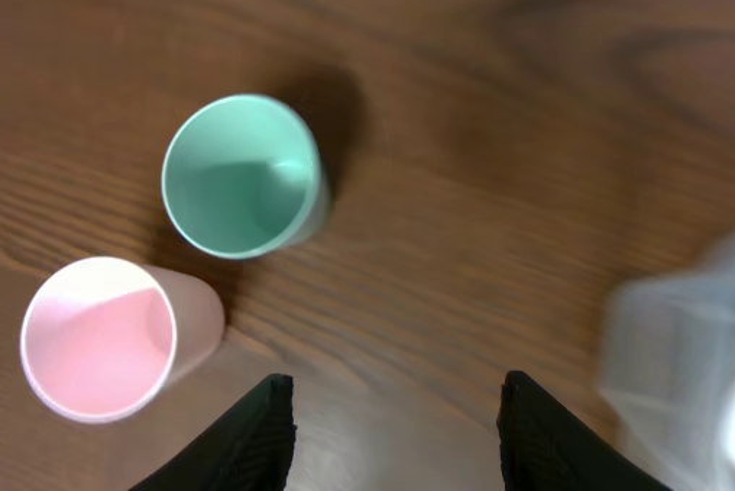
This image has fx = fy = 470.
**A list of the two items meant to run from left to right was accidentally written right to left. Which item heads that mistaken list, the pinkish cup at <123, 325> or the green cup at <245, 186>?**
the green cup

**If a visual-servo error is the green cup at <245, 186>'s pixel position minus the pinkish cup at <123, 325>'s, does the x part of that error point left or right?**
right

